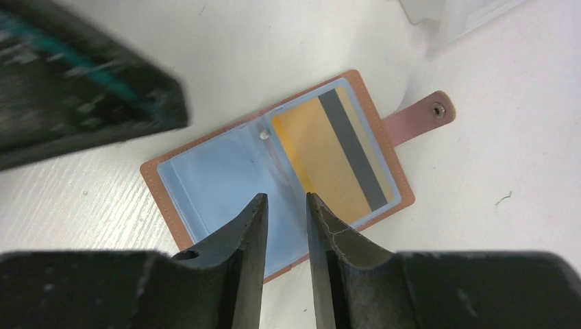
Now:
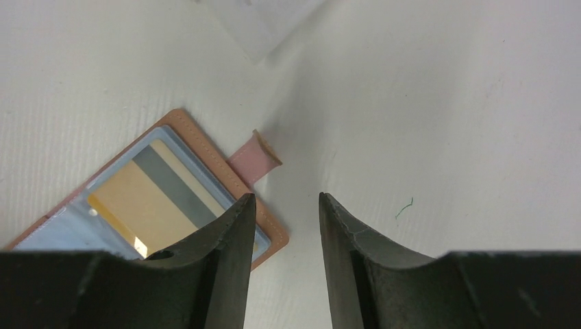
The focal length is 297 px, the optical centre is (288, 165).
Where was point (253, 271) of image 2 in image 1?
[377, 221]
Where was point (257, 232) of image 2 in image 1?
[394, 187]
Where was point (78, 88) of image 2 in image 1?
[287, 34]
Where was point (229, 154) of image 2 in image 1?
[382, 116]
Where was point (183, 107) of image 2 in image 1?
[357, 70]
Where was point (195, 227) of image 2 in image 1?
[348, 167]
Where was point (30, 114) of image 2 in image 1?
[244, 42]
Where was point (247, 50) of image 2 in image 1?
[450, 34]
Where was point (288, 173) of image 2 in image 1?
[421, 145]
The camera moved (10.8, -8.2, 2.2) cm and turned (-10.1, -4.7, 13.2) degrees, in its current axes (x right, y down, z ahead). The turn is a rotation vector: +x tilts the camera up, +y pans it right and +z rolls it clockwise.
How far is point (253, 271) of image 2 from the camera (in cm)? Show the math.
In image 1: (377, 221)
Lens distortion: small
Without the rotation = (377, 221) rotated by (10.1, 4.7, -13.2) degrees = (408, 144)
Shift in x = 408 - 253 = 155 px
Pixels from centre = 408 - 288 = 120 px
Depth = (focal length * move right - pixels from centre * move ahead) / shift = (297 * 10.8 - 120 * 2.2) / 155 = (3207.6 - 264) / 155 = 2943.6 / 155 = 19.0 cm
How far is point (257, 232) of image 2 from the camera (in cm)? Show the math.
In image 1: (394, 187)
Lens distortion: small
Without the rotation = (394, 187) rotated by (10.1, 4.7, -13.2) degrees = (420, 106)
Shift in x = 420 - 257 = 163 px
Pixels from centre = 420 - 288 = 132 px
Depth = (focal length * move right - pixels from centre * move ahead) / shift = (297 * 10.8 - 132 * 2.2) / 163 = (3207.6 - 290.4) / 163 = 2917.2 / 163 = 17.9 cm
